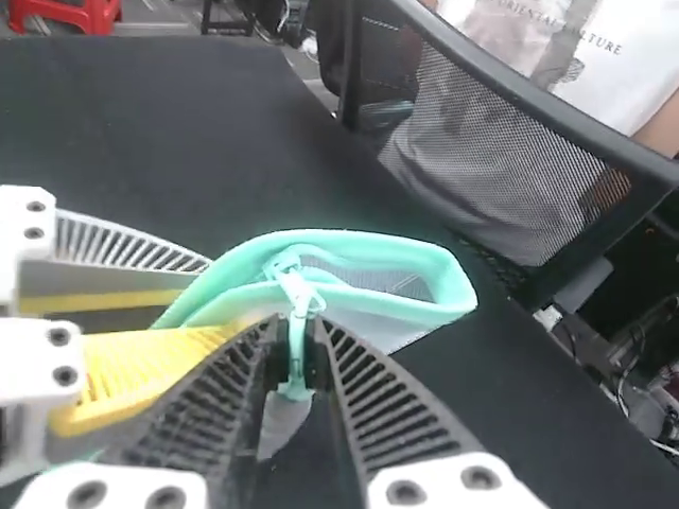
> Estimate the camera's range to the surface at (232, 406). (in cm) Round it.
About 10 cm from the camera.
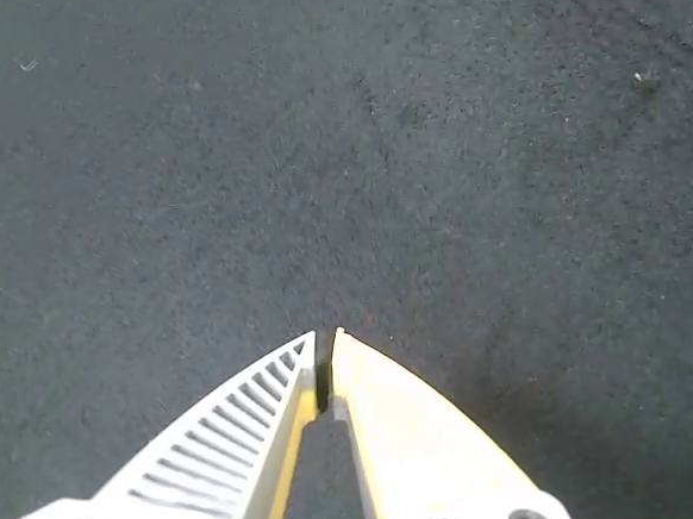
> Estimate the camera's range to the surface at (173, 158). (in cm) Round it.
About 21 cm from the camera.
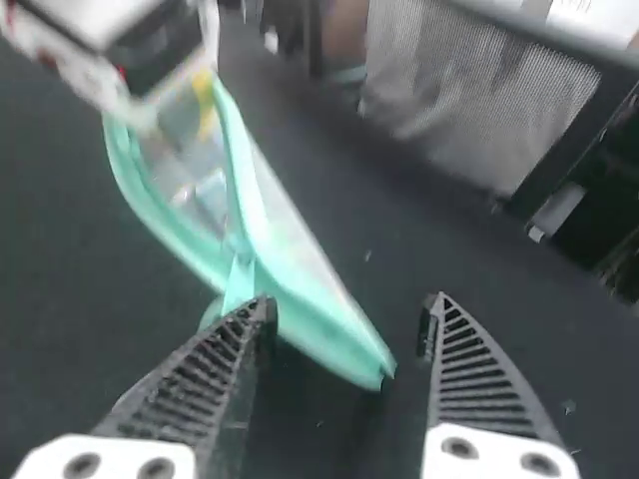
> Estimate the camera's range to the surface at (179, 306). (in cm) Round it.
About 31 cm from the camera.
